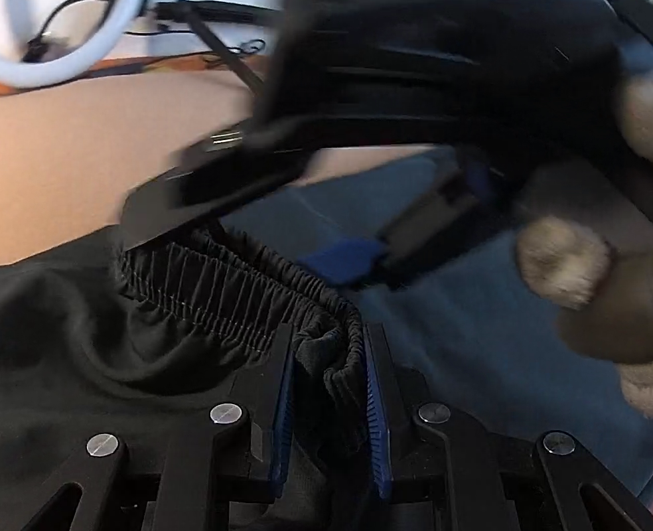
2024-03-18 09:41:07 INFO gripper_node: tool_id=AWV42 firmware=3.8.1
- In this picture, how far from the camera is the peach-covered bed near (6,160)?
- 24.5cm.
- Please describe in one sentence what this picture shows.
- A black gripper with blue ridged pads is positioned around the gathered elastic edge of a dark fabric item, while another black mechanical device reaches in from above, with blue fabric and a peach-coloured surface behind.
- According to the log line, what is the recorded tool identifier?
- AWV42
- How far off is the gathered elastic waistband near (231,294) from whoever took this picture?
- 13.1cm.
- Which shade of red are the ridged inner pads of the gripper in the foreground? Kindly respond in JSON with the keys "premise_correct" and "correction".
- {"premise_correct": false, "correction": "The ridged inner pads are blue, not red."}
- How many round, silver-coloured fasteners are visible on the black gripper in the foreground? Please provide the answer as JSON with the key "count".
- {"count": 4}
